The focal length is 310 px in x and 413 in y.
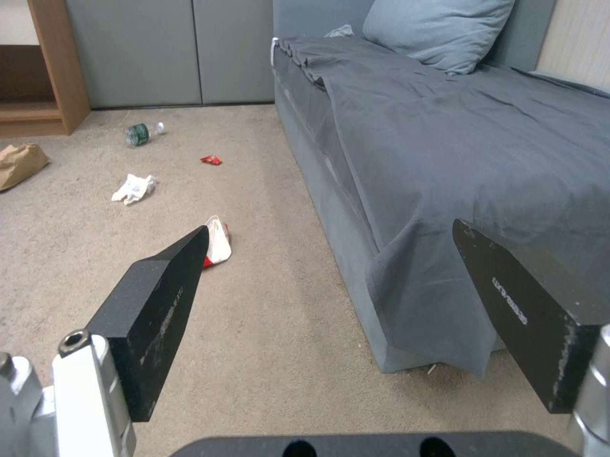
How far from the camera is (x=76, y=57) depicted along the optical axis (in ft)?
4.70

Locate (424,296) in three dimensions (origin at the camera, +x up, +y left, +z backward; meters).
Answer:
(-0.069, -0.157, -0.409)

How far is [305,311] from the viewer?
666mm

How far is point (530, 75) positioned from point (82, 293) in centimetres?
132.7

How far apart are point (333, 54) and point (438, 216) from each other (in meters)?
0.80

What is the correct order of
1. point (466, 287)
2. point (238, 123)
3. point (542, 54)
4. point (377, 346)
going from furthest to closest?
point (238, 123) → point (542, 54) → point (377, 346) → point (466, 287)

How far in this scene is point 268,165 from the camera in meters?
1.17

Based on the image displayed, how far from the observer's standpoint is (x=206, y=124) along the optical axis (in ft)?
4.82

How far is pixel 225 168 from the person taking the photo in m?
1.14

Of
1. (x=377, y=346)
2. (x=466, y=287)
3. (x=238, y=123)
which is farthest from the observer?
(x=238, y=123)

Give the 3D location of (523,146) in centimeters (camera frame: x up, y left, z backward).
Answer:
(9.9, -35.6, -50.3)

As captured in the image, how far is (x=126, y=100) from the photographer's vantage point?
158.3cm

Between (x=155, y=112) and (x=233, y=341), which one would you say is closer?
(x=233, y=341)

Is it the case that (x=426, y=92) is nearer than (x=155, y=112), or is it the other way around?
(x=426, y=92)

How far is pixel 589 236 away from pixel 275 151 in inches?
40.24

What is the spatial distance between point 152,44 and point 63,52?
365 mm

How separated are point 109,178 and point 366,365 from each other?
0.97m

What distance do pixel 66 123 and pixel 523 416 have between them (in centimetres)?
168.6

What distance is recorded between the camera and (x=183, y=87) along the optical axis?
1.62 m

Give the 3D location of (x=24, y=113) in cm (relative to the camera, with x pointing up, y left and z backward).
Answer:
(35.7, 118.0, -127.9)

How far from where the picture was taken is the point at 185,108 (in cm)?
161.1

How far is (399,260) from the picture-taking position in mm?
403

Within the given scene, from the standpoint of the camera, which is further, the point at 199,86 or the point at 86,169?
the point at 199,86
